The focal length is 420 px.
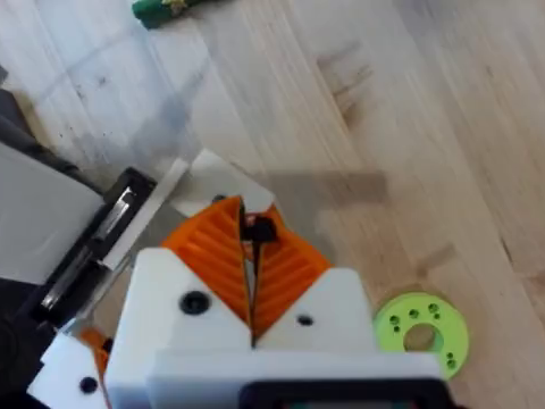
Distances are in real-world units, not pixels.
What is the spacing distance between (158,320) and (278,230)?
0.071m

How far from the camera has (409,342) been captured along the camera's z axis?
42.6cm

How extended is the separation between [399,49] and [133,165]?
0.285 m

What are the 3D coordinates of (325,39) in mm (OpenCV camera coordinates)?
(51, -162, 408)

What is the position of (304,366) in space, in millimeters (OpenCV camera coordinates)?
(8, 40, 105)

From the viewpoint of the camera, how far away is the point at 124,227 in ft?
0.719

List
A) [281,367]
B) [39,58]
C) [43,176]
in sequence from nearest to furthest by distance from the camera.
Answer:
[281,367] → [43,176] → [39,58]

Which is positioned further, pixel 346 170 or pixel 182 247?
pixel 346 170

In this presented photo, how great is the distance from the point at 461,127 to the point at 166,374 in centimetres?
39.9

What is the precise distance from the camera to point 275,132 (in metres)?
0.411

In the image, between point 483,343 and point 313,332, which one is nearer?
point 313,332

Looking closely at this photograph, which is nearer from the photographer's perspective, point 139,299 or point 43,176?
point 139,299

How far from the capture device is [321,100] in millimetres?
411

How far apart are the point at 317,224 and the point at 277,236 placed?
9.52 inches

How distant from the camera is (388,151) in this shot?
417 mm

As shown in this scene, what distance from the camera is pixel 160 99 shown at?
1.329 ft

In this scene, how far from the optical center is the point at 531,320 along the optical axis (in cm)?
43.2

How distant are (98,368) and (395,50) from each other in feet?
1.226

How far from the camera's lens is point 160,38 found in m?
0.401

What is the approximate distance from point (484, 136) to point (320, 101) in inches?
6.43

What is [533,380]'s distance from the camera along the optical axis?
43.5cm

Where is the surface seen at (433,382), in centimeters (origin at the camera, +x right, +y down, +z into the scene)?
(3.8, 4.2, 10.2)

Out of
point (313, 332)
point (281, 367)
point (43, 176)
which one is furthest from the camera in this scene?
point (43, 176)
